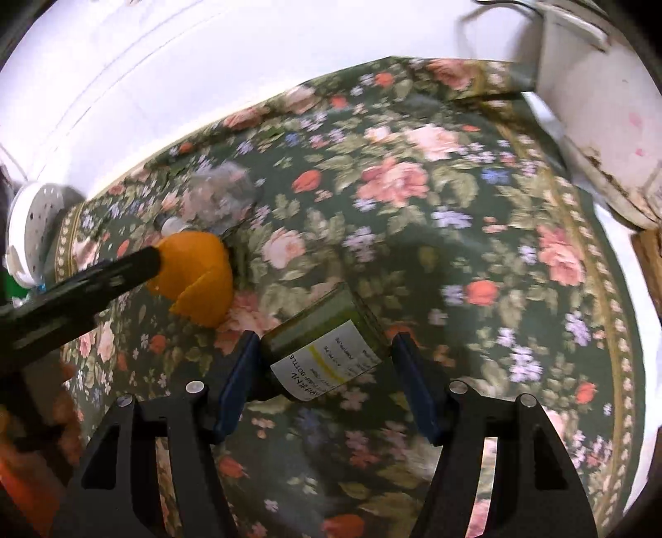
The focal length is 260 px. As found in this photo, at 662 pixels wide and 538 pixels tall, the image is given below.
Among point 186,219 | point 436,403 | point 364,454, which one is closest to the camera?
point 436,403

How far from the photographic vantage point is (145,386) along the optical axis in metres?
0.17

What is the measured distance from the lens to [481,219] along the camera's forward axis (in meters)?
0.17

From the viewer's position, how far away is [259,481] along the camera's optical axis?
12.5 centimetres

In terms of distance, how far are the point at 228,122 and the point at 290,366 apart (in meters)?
0.29

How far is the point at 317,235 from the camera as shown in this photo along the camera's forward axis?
0.635 ft

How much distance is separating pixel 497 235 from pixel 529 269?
36mm

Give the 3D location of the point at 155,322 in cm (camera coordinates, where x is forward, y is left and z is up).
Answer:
(19.8, 15.8, -4.6)

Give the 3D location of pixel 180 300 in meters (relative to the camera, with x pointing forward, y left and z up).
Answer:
(0.154, 0.098, -0.018)

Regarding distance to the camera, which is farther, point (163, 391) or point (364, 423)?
point (163, 391)

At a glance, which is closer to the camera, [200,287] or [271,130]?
[200,287]

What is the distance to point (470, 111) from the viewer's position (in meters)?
0.21

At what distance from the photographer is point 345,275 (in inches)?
6.87

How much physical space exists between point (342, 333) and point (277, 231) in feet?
0.43

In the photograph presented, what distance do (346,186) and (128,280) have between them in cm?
17.9

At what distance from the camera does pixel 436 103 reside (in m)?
0.23

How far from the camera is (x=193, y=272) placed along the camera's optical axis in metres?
0.16
